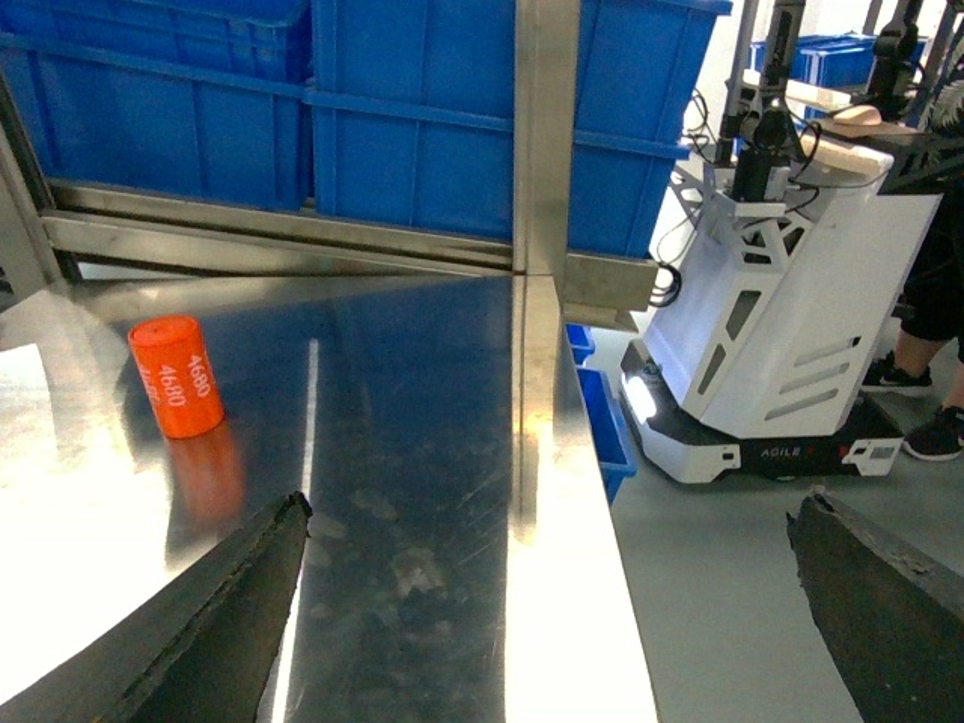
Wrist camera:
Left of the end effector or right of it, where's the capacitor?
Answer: Left
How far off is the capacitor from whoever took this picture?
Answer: 43.4 centimeters
